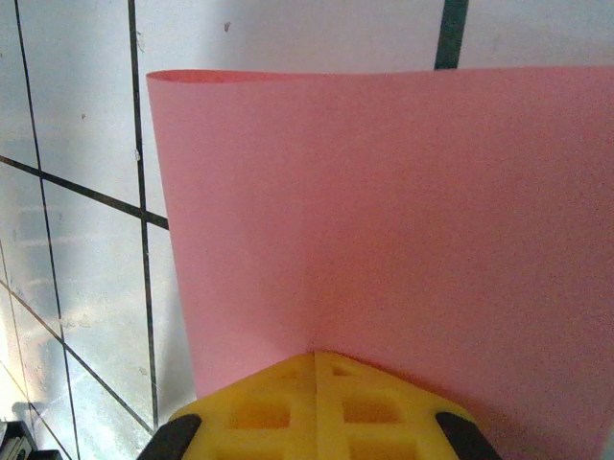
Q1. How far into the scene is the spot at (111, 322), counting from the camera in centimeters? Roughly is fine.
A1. Close to 17 cm.

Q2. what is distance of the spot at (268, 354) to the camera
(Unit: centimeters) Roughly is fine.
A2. About 10 cm.

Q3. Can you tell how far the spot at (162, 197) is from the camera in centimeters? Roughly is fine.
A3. About 12 cm from the camera.

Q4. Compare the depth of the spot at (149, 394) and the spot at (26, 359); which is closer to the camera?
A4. Should be the spot at (149, 394).

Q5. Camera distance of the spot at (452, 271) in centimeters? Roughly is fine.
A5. Its depth is about 7 cm.

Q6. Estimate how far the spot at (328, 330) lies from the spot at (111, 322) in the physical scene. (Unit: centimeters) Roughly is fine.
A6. About 13 cm.

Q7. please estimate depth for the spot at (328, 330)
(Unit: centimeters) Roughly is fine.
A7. It's roughly 9 cm from the lens.

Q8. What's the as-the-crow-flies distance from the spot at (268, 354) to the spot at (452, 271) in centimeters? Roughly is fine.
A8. Best guess: 6 cm.

